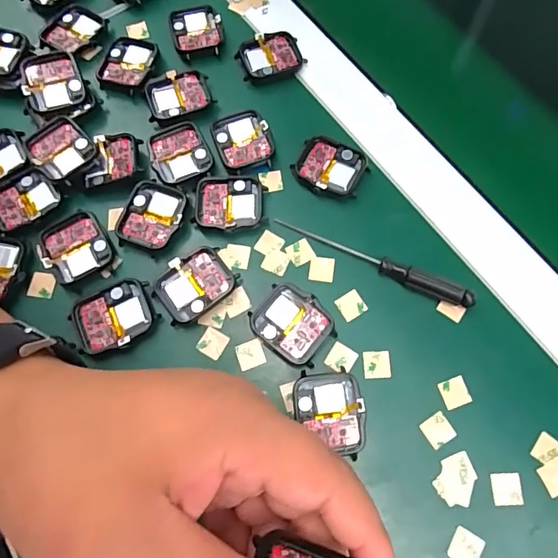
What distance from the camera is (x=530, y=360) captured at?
0.274 metres

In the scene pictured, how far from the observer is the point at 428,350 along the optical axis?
0.277 metres

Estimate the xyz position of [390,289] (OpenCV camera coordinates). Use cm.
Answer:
(7.1, 0.6, 28.7)

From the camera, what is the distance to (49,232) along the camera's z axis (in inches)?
11.76

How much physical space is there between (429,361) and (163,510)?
17.9cm

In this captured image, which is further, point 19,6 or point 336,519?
point 19,6

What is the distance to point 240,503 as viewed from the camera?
194 mm

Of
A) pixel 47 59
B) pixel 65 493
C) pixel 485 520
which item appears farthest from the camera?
pixel 47 59

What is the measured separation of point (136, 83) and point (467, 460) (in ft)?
1.076

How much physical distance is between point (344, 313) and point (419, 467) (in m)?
0.094

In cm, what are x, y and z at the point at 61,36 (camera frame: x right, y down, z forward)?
(-16.5, -18.4, 34.7)

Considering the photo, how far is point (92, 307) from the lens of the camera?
0.285 m

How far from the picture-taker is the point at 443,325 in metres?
0.282

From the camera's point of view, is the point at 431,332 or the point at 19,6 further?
the point at 19,6

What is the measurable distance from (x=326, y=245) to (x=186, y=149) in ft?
0.385

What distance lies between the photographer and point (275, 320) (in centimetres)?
27.9

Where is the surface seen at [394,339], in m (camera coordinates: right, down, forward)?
(0.071, 0.036, 0.280)

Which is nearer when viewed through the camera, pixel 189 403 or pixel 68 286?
pixel 189 403

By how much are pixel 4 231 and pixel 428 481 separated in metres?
0.294

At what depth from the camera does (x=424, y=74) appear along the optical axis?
15.44 inches

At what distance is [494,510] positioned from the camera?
0.826 feet

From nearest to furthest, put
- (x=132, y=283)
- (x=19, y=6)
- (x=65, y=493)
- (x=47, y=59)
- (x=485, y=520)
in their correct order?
(x=65, y=493) < (x=485, y=520) < (x=132, y=283) < (x=47, y=59) < (x=19, y=6)

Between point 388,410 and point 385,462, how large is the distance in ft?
0.090
